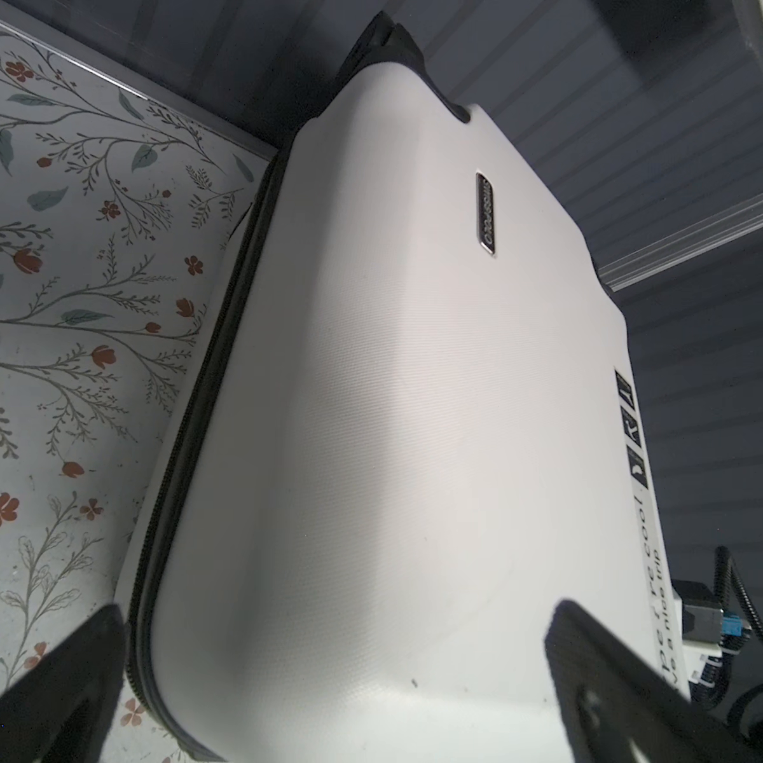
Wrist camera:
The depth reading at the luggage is 14.6 cm.
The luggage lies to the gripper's right.
